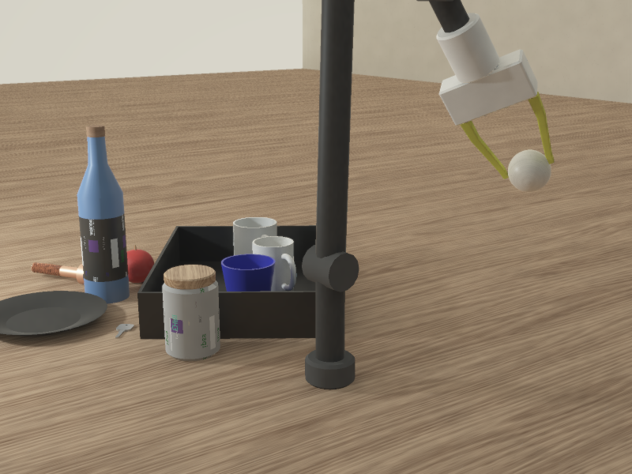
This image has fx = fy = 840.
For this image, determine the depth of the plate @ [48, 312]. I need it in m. The depth is 1.39 metres.
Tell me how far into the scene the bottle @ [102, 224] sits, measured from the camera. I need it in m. Close to 1.41 metres.
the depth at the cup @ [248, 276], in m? The camera is 1.34 metres from the cup @ [248, 276].
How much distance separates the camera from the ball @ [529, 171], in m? 1.29 metres, roughly.
